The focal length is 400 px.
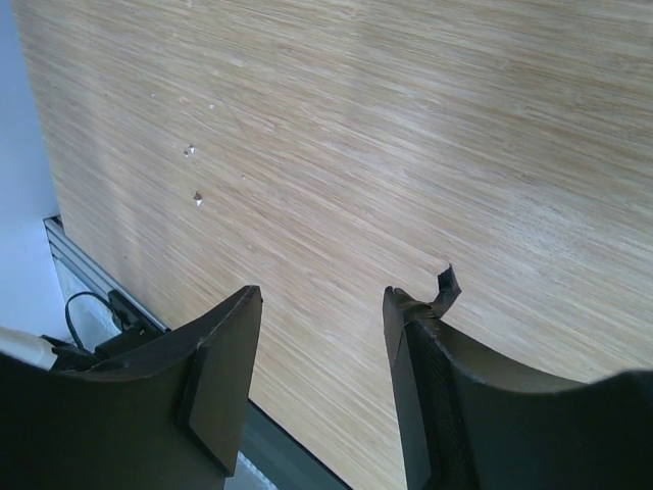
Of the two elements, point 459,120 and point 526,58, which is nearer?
point 526,58

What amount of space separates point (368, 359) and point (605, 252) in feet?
0.589

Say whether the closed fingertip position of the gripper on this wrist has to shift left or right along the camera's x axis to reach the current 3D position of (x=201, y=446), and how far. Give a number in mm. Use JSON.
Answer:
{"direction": "left", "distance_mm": 24}

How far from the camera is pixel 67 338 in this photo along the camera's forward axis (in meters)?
0.819

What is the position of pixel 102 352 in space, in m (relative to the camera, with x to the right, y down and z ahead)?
(-0.284, 0.136, 0.500)

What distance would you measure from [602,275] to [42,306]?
87.9cm

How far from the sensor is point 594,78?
0.163 metres

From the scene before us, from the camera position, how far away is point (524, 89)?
0.589 feet

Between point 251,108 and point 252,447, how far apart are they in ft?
1.318

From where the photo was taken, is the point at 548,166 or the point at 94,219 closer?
the point at 548,166

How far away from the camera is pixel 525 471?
0.169ft

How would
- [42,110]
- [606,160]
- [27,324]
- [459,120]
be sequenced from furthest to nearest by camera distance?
[27,324], [42,110], [459,120], [606,160]

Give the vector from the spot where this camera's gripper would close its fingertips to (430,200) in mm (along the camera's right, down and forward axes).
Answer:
(61, -43, 78)

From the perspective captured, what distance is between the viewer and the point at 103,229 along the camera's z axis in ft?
1.749

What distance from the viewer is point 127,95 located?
37.9 centimetres

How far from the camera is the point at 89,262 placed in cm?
61.1

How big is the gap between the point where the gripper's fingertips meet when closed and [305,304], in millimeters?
184

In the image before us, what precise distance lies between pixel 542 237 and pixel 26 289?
0.827m

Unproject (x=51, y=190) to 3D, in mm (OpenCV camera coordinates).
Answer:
(-460, -90, 657)

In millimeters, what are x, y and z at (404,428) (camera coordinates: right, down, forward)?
(22, 52, 113)

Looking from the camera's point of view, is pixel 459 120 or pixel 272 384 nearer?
pixel 459 120

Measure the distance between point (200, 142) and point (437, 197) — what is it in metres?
0.212

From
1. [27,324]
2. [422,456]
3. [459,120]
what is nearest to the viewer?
[422,456]

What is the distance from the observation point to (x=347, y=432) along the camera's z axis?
0.361 metres

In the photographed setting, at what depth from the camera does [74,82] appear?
433 mm

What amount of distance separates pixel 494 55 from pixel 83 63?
41.2cm

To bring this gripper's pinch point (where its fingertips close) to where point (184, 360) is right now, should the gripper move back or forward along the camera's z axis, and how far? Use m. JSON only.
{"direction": "back", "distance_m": 0.074}
